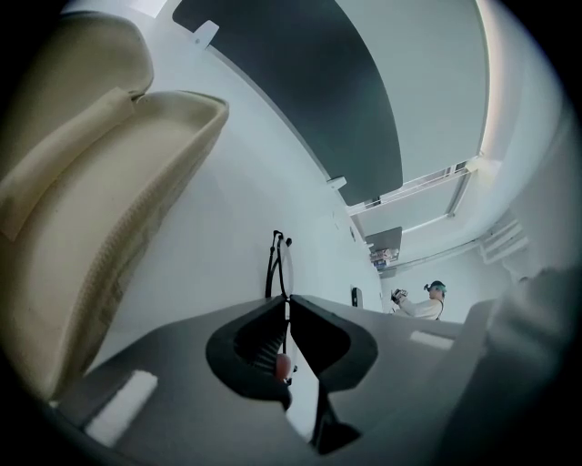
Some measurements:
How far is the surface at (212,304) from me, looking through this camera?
7.7 cm
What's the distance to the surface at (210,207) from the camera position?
9.6 cm
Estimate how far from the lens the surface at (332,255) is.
27.6 cm
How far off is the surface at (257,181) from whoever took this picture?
15.0 cm
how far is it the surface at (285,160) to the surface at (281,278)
19.1 cm
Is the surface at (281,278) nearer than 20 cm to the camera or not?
yes
